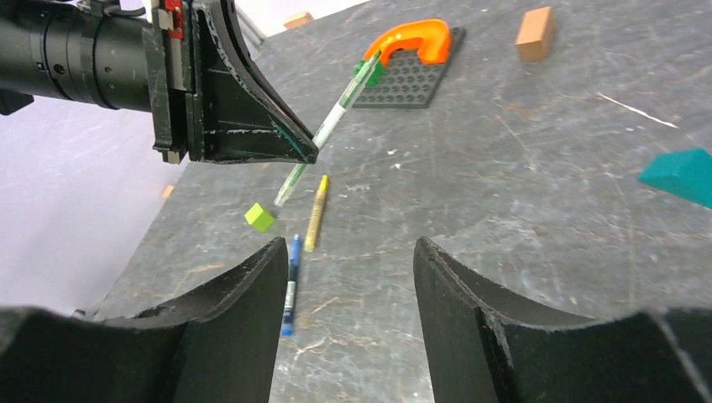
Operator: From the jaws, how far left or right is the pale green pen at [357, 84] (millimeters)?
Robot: 4 mm to the right
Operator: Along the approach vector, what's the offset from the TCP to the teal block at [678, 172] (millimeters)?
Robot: 84 mm
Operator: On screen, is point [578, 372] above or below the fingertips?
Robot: below
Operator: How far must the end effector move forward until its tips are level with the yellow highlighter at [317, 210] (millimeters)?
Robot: 189 mm
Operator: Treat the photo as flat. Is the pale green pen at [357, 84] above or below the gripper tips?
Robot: above
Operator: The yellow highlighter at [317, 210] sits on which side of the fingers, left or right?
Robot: left
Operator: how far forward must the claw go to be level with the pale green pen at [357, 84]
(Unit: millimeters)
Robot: 137 mm
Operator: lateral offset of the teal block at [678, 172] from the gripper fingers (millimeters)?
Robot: 216 mm to the right
